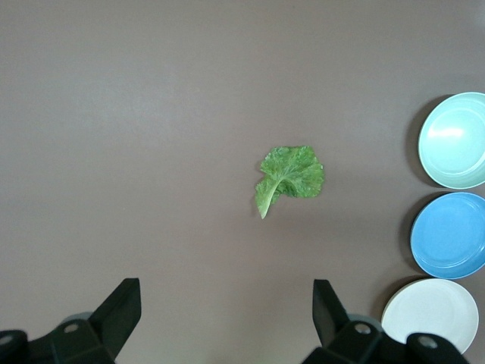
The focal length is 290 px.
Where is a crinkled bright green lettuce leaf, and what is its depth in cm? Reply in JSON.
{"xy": [293, 170], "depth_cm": 61.2}
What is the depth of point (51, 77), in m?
0.572
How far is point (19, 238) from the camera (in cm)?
61.8
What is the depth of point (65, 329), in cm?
10.3
